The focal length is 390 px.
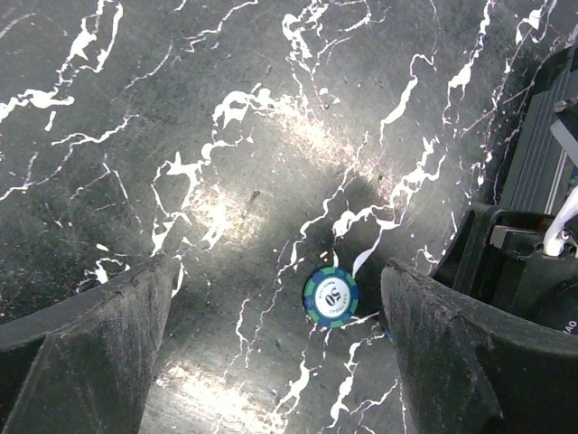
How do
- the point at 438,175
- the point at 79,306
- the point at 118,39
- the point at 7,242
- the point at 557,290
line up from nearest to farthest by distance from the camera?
1. the point at 79,306
2. the point at 557,290
3. the point at 7,242
4. the point at 118,39
5. the point at 438,175

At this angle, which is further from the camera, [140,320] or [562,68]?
[562,68]

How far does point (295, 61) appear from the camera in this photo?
264 millimetres

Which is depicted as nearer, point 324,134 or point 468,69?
point 324,134

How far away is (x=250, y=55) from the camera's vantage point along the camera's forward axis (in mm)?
253

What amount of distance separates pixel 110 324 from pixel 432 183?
26.0cm

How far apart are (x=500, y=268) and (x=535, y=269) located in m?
0.015

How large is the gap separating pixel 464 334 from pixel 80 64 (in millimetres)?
232

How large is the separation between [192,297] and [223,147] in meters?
0.093

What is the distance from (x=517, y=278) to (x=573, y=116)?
0.073 m

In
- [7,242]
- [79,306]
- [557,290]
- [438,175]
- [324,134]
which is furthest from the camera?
[438,175]

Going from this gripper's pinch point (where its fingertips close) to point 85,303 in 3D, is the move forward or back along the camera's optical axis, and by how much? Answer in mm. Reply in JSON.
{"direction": "back", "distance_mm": 54}

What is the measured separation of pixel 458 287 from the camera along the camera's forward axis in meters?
0.187

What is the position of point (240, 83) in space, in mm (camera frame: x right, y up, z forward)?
(-31, 85, 249)

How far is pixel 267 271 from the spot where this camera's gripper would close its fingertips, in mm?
101

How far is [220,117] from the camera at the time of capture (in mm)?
243

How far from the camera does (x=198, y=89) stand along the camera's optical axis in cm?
23.9

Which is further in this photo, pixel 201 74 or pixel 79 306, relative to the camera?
pixel 201 74

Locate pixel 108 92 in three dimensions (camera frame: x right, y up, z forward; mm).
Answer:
(-103, 71, 221)

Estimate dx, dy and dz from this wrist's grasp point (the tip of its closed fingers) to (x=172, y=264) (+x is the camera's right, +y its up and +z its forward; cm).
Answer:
(-6.3, -0.9, 7.8)

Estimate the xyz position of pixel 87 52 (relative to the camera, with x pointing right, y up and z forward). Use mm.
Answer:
(-114, 93, 218)

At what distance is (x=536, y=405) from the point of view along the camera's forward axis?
0.062 metres

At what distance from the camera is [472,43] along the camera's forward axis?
0.323 meters

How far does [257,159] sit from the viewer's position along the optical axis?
0.822 feet

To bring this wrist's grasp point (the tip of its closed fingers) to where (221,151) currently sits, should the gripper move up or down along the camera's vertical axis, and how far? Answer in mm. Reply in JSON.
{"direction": "up", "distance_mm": 60}

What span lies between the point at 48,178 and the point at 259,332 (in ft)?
0.492

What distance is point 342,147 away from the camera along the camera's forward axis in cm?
27.3
